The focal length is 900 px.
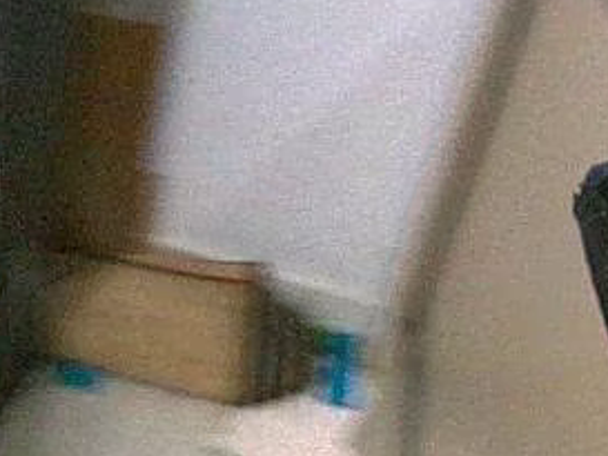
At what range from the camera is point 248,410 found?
1.221 meters

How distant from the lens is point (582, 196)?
0.360ft

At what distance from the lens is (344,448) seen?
1.212 m

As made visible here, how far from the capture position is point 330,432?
1231 millimetres
